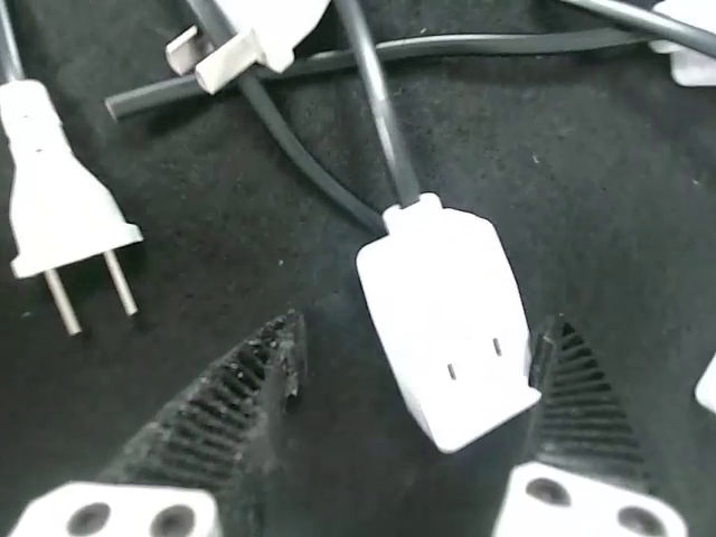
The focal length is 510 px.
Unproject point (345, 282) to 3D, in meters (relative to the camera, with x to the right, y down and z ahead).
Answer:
(-0.002, 0.005, 0.128)

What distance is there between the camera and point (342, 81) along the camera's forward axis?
0.123 metres

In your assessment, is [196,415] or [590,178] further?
[590,178]

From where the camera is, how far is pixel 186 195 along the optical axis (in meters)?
0.121

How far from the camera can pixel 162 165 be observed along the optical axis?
119 mm

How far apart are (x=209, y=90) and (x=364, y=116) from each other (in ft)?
0.124

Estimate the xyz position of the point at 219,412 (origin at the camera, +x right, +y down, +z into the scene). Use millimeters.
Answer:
(-24, 27, 93)

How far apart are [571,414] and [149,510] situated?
2.76 inches

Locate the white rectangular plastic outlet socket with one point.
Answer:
(448,324)

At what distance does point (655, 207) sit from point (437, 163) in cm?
6.2

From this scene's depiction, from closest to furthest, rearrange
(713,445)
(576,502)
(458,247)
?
(576,502) → (458,247) → (713,445)

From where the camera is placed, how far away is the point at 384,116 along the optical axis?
4.12 inches

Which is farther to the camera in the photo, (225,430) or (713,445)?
(713,445)

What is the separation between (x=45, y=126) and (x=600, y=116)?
132 mm

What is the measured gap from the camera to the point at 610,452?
8.3cm

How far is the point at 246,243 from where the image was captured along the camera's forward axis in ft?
0.406

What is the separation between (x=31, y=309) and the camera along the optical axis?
119 millimetres

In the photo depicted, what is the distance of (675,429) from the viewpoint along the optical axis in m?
0.146
